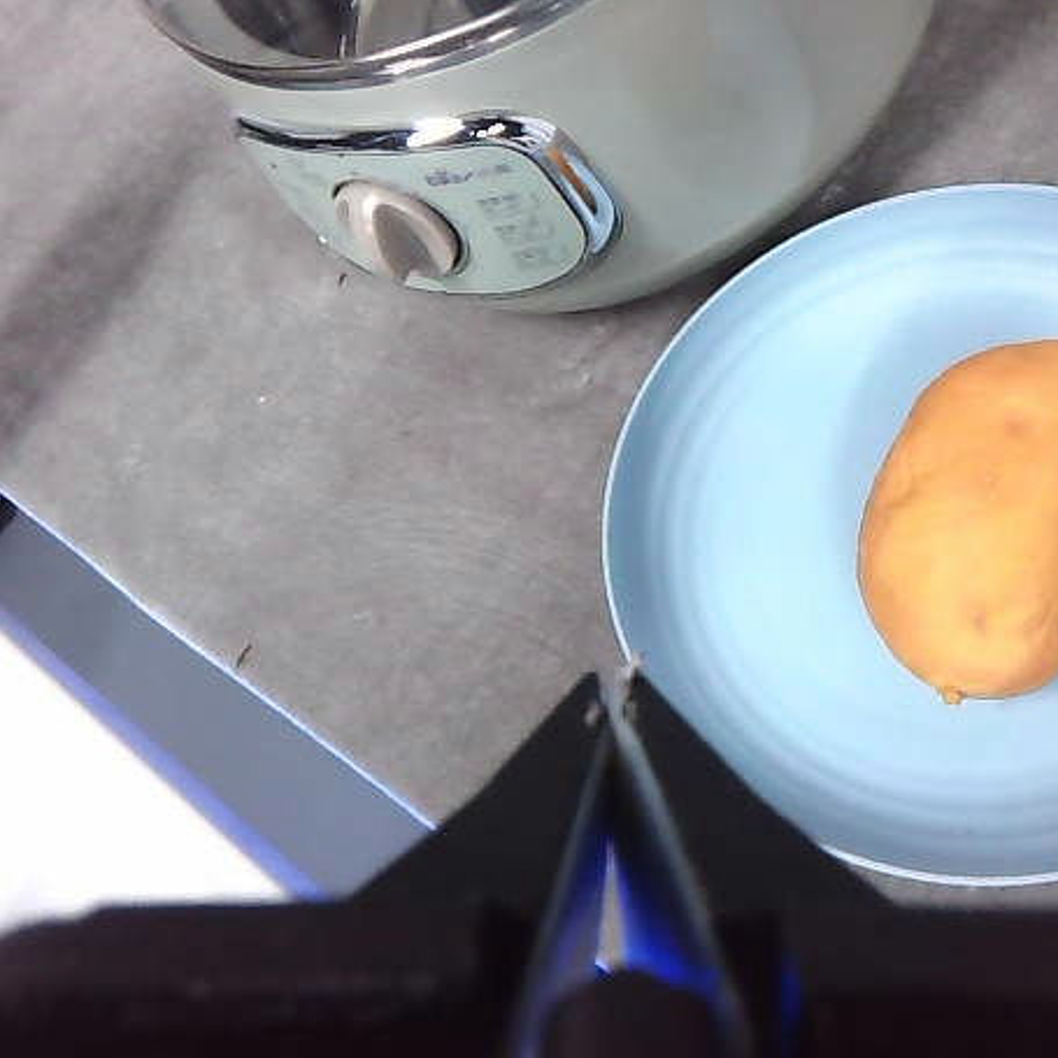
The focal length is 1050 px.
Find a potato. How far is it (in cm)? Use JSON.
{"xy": [996, 512], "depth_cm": 24.6}
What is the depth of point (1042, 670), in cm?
25.4
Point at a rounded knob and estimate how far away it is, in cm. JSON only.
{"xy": [401, 238], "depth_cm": 31.2}
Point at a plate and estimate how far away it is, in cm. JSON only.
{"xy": [763, 424], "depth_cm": 33.7}
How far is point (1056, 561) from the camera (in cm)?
24.4
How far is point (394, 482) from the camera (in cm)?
39.0
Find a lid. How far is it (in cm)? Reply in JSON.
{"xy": [282, 12], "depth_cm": 34.5}
